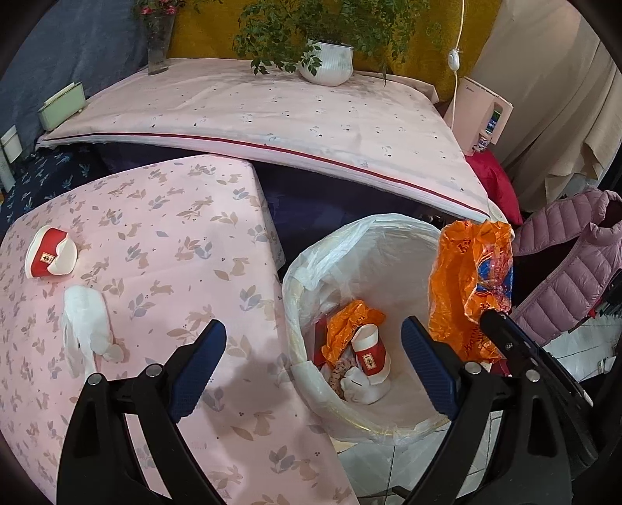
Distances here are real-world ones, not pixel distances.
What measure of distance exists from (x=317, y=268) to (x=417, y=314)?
228 mm

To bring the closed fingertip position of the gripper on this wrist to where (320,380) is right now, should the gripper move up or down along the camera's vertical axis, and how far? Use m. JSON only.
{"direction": "down", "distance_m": 0.071}

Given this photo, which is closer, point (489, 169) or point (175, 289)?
point (175, 289)

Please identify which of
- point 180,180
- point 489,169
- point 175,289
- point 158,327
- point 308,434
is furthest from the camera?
point 489,169

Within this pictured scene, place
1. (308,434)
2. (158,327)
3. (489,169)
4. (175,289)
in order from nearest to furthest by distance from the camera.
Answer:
1. (308,434)
2. (158,327)
3. (175,289)
4. (489,169)

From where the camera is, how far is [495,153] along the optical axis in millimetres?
795

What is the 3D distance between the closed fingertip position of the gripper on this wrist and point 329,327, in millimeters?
280

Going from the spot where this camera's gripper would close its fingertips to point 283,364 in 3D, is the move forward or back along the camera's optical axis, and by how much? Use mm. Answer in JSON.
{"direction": "forward", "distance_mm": 63}

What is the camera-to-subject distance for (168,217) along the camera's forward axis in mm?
270

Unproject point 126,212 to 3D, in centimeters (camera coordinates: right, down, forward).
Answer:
(-26.3, -5.6, 26.3)

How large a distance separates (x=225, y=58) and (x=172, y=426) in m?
1.195

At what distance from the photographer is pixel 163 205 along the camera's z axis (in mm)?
280

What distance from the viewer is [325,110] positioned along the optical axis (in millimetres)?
448

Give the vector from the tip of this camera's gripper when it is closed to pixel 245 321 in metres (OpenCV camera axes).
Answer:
(-0.061, 0.030, 0.081)

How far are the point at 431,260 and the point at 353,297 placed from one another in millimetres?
161

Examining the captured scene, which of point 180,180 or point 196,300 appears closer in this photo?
point 196,300

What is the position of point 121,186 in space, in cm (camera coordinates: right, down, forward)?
(-31.1, -10.7, 28.9)

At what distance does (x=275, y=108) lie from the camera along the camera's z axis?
42.1 cm

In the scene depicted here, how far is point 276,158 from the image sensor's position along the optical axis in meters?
0.349

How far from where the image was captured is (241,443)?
0.481 feet

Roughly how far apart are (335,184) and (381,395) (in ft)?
1.484

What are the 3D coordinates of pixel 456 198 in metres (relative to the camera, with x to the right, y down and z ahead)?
(0.239, -0.089, 0.335)

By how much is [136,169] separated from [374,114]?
0.516 metres

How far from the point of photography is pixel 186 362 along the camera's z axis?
0.242 ft

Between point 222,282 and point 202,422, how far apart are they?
0.459ft

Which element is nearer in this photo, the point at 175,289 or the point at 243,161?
the point at 175,289

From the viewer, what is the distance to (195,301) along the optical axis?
21.5cm
